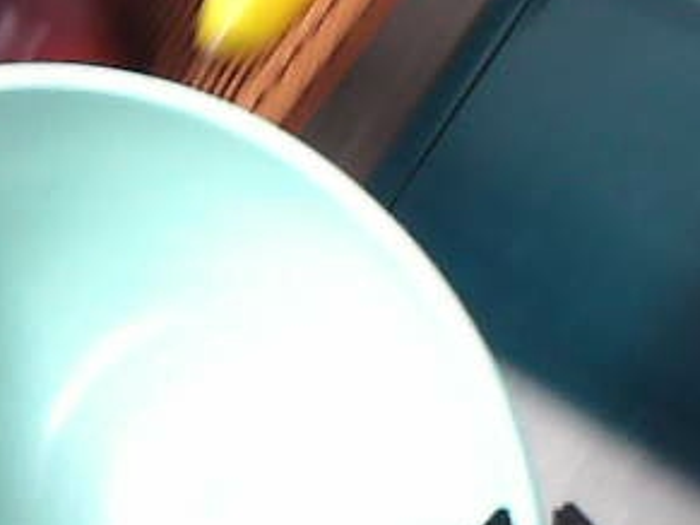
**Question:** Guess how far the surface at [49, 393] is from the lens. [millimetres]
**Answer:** Close to 178 millimetres.

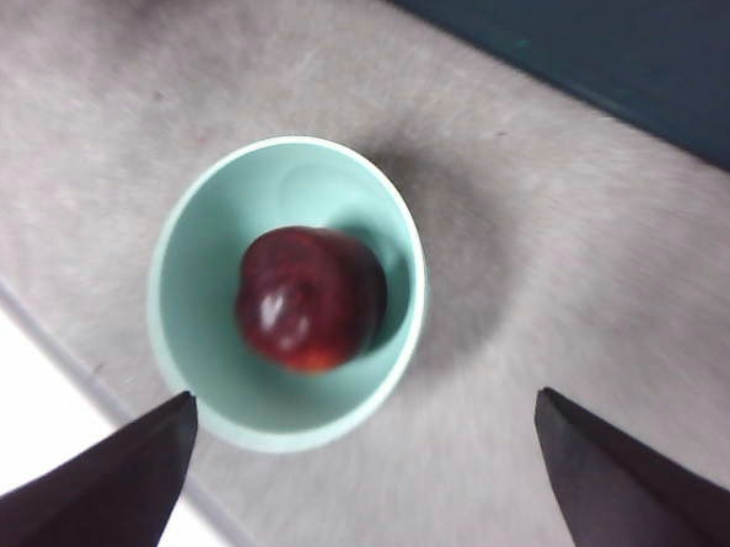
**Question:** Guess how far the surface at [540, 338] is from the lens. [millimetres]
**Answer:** Close to 233 millimetres.

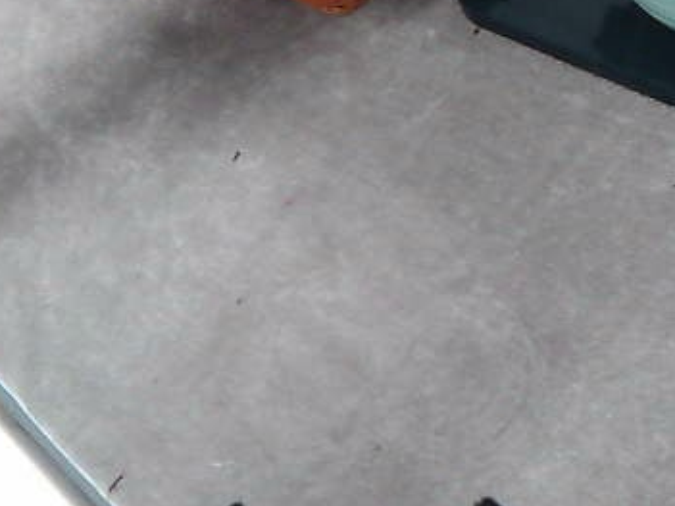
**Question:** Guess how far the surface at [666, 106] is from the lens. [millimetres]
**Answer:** Close to 328 millimetres.

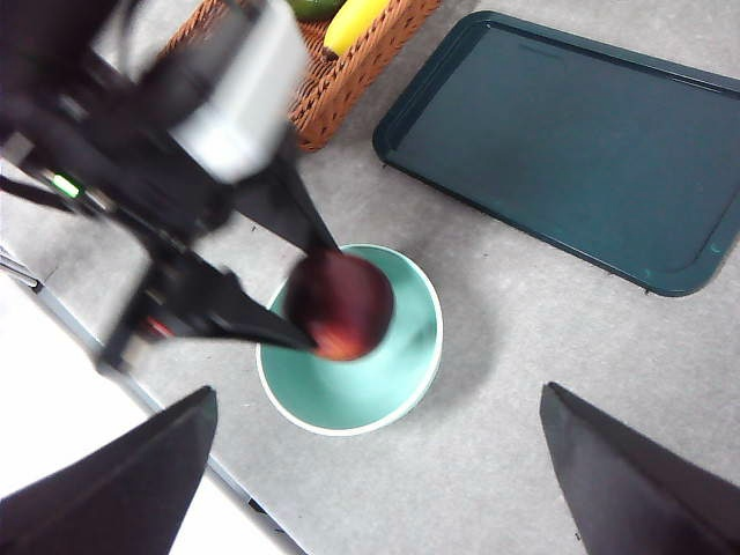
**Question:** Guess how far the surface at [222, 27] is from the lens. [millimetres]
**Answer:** Close to 164 millimetres.

